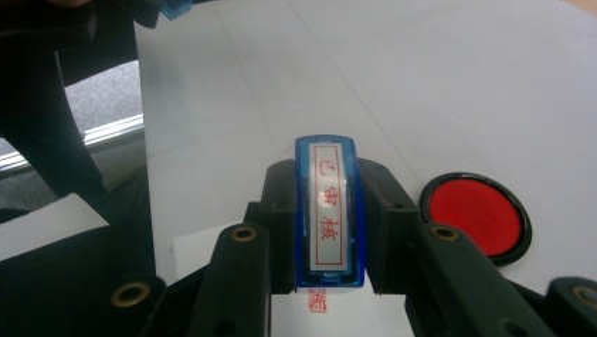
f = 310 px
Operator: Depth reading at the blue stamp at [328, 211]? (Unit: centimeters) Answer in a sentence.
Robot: Along the camera's viewing axis, the blue stamp at [328, 211] is 9 centimeters out.
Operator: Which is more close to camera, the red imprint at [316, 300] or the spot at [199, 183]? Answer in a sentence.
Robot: Comparing the red imprint at [316, 300] with the spot at [199, 183], the nearer to the camera is the red imprint at [316, 300].
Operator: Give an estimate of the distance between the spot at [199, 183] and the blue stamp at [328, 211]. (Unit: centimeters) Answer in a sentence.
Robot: The straight-line distance between the spot at [199, 183] and the blue stamp at [328, 211] is 18 centimeters.
